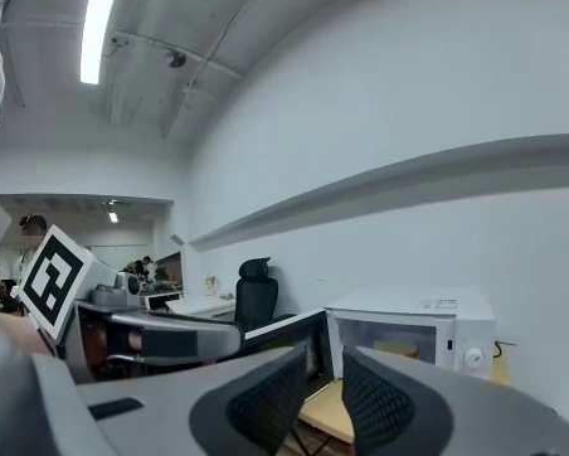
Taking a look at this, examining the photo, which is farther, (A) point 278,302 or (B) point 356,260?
(A) point 278,302

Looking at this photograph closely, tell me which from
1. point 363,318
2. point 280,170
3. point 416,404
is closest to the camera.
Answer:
point 416,404

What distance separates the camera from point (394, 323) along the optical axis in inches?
14.64

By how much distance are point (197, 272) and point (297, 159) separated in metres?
2.36

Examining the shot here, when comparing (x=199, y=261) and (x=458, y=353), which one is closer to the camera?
(x=458, y=353)

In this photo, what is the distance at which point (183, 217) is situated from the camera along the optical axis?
9.277 ft

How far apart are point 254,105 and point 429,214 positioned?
1.66 metres

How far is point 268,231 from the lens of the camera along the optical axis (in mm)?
1532

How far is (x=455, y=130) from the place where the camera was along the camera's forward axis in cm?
51.4

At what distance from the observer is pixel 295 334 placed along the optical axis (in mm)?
439

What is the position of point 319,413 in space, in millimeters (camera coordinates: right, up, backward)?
(69, -477, -352)

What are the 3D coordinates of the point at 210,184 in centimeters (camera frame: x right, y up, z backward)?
(-83.3, 49.4, -215.0)

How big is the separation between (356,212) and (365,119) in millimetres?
475

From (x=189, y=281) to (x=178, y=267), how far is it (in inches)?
39.70

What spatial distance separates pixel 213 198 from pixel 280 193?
111.7 centimetres

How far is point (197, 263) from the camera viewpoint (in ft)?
9.03

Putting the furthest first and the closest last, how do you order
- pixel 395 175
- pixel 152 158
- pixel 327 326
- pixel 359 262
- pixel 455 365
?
1. pixel 152 158
2. pixel 359 262
3. pixel 395 175
4. pixel 327 326
5. pixel 455 365

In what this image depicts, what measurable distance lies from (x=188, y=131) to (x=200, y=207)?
1393 mm

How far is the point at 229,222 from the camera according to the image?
170.9 cm

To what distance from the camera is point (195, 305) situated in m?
1.67

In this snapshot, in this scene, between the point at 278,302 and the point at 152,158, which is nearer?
the point at 278,302

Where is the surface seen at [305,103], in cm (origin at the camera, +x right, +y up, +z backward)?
(10.7, 79.9, -113.6)

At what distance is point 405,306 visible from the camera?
1.263 ft
